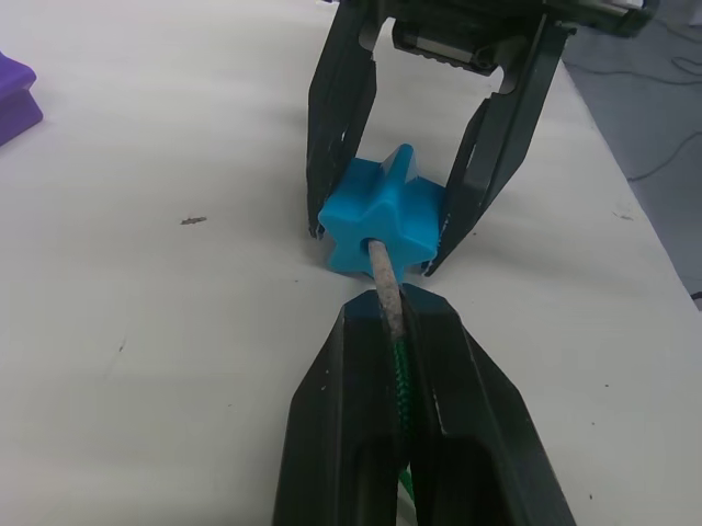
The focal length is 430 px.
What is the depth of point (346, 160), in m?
0.12
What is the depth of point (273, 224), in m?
0.14
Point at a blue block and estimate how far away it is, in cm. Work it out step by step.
Location: (380, 216)
Endpoints: (327, 201), (439, 217)
Size in pixels = √((439 − 327)² + (217 − 201)²) = 113 px
Physical size ≈ 3.1 cm
Distance from the camera = focal length × physical size ÷ size in pixels = 430 × 3.1 ÷ 113 = 11.8 cm
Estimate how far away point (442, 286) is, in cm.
13.2
